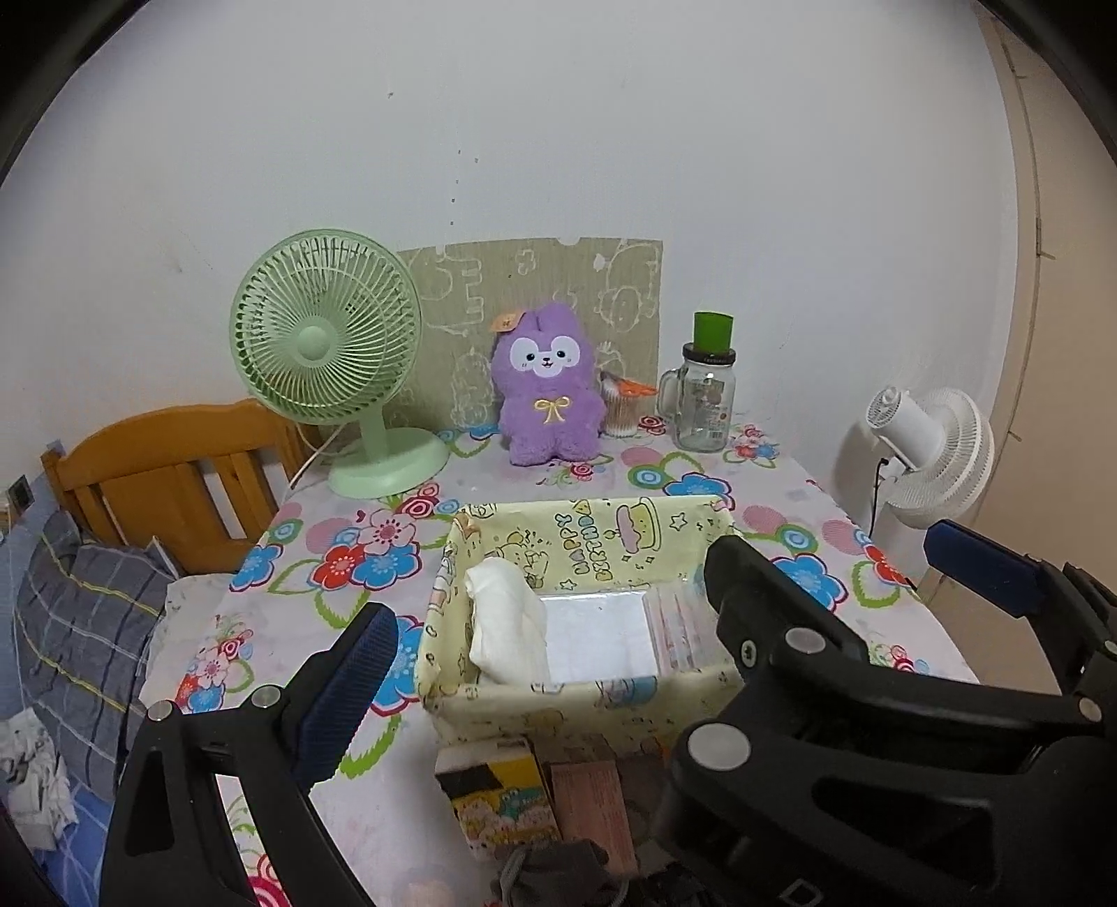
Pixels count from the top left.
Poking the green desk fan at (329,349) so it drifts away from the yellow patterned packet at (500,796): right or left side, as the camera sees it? right
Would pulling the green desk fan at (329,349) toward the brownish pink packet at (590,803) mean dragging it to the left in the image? no
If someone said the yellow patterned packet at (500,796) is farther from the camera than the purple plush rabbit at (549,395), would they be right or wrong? wrong
